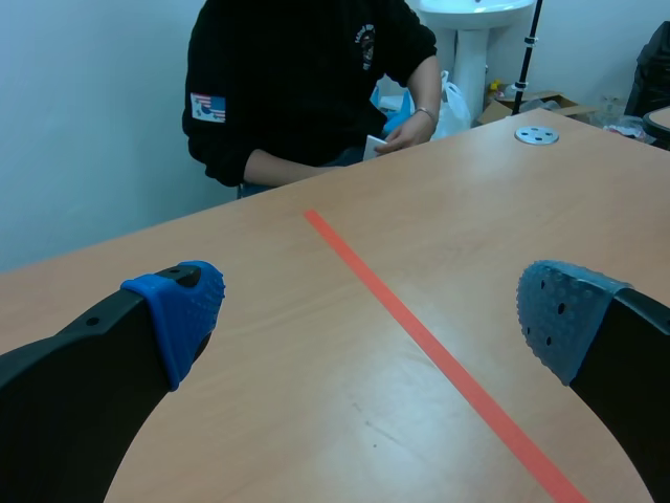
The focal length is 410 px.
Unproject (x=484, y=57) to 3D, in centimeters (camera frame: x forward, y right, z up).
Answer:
(235.0, 83.9, 116.5)

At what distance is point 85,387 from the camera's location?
0.073 metres

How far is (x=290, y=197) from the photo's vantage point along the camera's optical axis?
2.098 feet

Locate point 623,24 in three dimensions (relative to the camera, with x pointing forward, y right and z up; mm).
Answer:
(2231, 1560, 1286)

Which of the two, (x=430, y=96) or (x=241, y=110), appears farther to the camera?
(x=430, y=96)

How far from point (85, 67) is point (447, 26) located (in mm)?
1926

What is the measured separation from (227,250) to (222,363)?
18.2cm

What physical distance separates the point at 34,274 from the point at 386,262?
0.456 metres

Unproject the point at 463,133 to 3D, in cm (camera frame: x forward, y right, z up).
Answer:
(78.8, 24.0, 24.2)

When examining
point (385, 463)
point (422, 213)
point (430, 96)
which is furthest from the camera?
point (430, 96)

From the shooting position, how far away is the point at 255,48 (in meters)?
0.790

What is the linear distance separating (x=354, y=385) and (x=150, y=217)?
829 mm

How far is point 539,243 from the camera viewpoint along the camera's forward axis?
0.515 metres

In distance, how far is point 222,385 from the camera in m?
0.382

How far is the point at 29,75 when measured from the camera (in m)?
0.745

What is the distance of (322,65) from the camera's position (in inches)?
33.96

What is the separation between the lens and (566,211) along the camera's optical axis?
0.564 m

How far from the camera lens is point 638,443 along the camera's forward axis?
8.3cm

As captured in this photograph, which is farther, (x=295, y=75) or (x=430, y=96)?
(x=430, y=96)

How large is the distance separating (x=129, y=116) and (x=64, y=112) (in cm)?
12.1

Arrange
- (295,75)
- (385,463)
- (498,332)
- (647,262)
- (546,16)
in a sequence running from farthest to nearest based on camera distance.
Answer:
(546,16) → (295,75) → (647,262) → (498,332) → (385,463)

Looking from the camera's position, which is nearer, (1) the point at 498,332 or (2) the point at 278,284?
(1) the point at 498,332

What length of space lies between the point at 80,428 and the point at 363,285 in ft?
1.343
